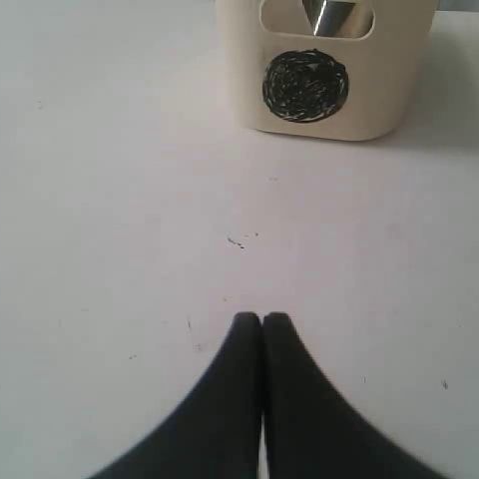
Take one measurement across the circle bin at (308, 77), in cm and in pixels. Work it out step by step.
Actual size ≈ 14.8 cm
Opposite edges: (228, 70), (416, 70)
Size in pixels = 416 − 228 = 188 px
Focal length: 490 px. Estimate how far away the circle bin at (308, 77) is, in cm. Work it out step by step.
Distance = focal length × actual size ÷ size in pixels = 490 × 14.8 ÷ 188 = 38.6 cm
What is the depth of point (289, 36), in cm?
35.2
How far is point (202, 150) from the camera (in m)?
0.416
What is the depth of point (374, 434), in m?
0.069
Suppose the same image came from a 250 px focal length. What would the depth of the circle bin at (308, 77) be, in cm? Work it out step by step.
Distance = focal length × actual size ÷ size in pixels = 250 × 14.8 ÷ 188 = 19.7 cm
